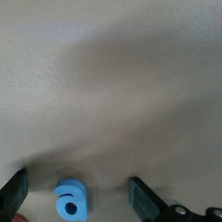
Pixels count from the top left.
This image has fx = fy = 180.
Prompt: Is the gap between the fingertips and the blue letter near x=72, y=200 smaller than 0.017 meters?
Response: no

